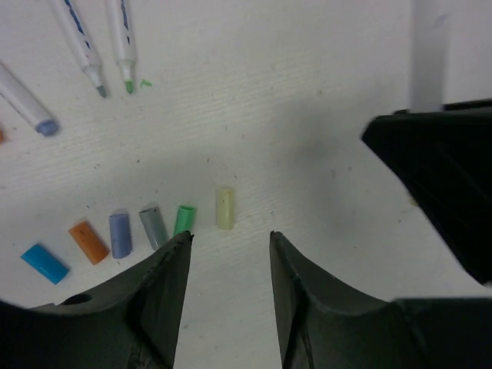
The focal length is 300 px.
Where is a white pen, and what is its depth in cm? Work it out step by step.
Pixel: (67, 17)
Edges: (72, 50), (91, 41)
Span in the image = sqrt((91 - 72)^2 + (50 - 41)^2) = 21 px
True span ≈ 1.4 cm
Distance = focal length * true span / span in the image = 300 * 1.4 / 21 = 20.0 cm
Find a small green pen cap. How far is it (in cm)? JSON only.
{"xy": [185, 218], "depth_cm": 22.0}
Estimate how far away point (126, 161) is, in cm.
21.4
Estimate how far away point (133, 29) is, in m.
0.204
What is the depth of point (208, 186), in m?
0.228
